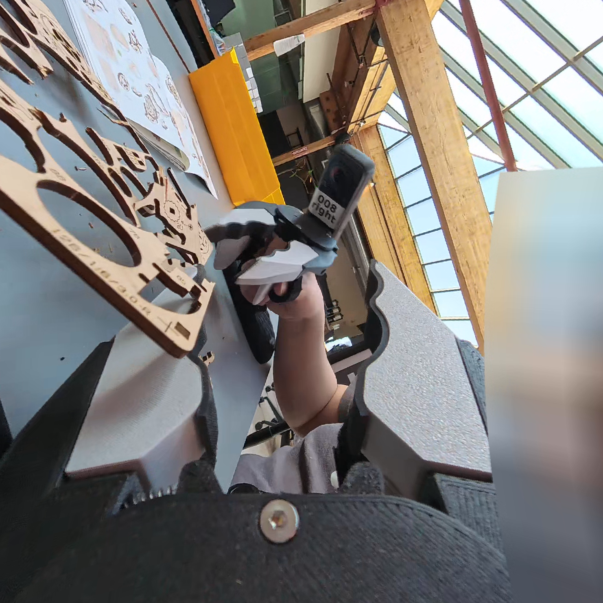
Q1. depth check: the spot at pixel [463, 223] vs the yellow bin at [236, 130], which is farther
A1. spot at pixel [463, 223]

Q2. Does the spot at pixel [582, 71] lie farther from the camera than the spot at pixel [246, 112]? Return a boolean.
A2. True

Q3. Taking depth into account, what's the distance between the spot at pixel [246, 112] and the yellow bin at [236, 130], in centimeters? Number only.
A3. 3.9

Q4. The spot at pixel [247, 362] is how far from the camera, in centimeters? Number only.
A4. 37.0

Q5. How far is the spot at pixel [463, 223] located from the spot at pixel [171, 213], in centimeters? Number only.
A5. 499.8

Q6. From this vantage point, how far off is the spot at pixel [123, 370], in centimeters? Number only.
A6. 8.0

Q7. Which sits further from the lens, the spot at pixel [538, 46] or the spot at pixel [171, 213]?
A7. spot at pixel [538, 46]

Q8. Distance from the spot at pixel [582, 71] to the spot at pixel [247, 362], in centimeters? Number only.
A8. 627.4

